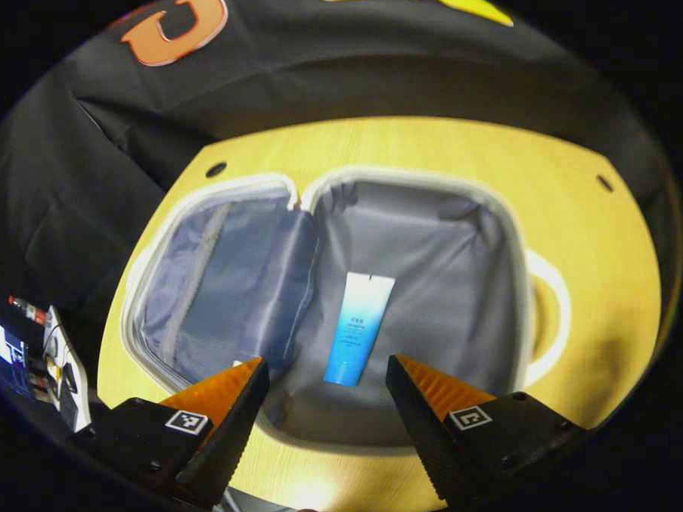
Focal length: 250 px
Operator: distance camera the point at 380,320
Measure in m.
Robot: 0.214 m
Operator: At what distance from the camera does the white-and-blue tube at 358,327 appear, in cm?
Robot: 20.9 cm
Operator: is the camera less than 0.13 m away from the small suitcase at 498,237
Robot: no
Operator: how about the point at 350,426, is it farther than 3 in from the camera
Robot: yes
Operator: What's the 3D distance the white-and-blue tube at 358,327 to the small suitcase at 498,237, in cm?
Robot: 17.0 cm
